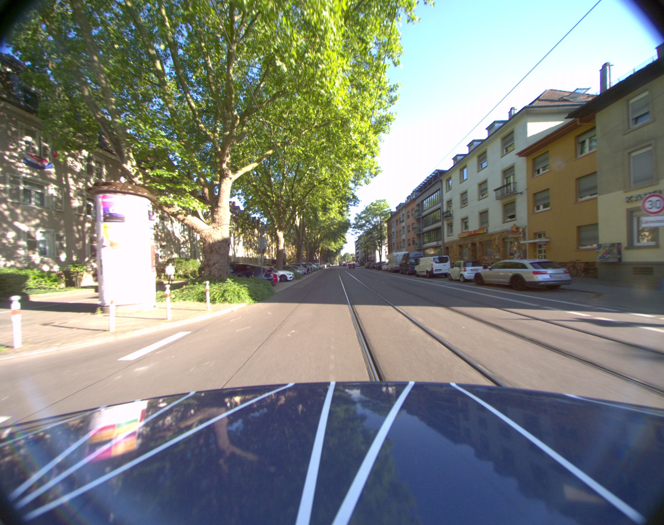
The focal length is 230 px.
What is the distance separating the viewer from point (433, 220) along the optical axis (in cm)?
3809

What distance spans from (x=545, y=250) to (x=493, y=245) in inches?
237

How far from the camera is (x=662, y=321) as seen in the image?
5897 millimetres

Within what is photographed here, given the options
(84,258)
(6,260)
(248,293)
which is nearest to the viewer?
(248,293)

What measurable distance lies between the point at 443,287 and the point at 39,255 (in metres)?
23.8

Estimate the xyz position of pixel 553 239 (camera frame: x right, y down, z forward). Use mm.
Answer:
(15869, -1857, 16759)

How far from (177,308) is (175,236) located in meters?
20.9

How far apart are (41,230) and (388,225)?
63868 millimetres

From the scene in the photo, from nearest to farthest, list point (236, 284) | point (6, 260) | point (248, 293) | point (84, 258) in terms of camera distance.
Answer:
point (248, 293)
point (236, 284)
point (6, 260)
point (84, 258)

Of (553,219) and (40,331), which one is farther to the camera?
(553,219)

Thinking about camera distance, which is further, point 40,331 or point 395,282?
point 395,282

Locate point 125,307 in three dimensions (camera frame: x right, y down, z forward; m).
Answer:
(-6.52, 1.32, 7.33)

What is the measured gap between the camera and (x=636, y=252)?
38.2ft

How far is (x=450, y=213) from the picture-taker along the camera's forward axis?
1216 inches

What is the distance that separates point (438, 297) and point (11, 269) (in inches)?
861

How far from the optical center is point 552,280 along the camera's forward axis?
1020 centimetres

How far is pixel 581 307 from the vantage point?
755cm

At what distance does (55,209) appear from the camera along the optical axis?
14453mm

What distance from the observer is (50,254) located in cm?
1428

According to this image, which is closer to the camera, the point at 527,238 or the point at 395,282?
the point at 395,282

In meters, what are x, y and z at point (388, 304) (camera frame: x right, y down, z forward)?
(2.13, 1.51, 8.98)

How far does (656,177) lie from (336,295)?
15.9m

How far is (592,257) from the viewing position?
14.3 metres
